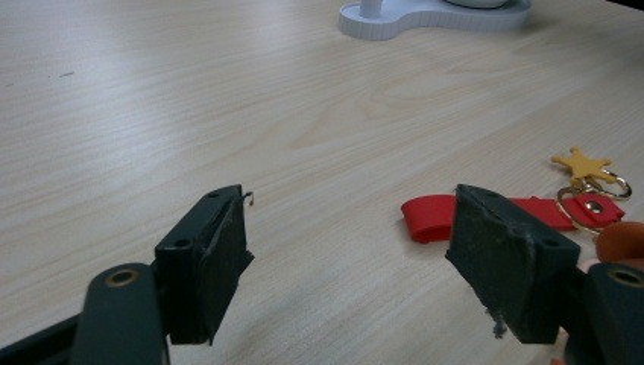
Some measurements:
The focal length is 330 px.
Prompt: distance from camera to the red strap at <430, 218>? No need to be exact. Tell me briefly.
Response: 139 millimeters.

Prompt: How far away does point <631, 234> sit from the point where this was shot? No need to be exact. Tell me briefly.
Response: 121 millimeters or so.

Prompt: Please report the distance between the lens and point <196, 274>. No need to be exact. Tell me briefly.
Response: Close to 66 millimeters.

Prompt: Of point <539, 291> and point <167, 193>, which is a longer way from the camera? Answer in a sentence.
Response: The more distant is point <167, 193>.

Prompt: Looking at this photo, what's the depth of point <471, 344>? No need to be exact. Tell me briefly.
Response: 116 millimeters or so.

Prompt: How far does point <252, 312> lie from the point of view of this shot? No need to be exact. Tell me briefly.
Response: Roughly 119 millimeters from the viewpoint.

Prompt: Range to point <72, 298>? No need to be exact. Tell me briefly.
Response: About 118 millimeters from the camera.

